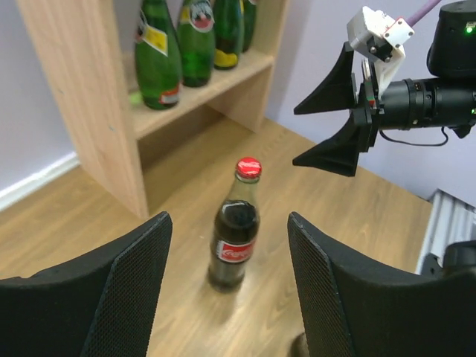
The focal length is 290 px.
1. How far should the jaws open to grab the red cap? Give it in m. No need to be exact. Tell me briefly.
About 0.03 meters.
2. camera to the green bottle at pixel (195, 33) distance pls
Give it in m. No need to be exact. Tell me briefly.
The depth is 0.44 meters.
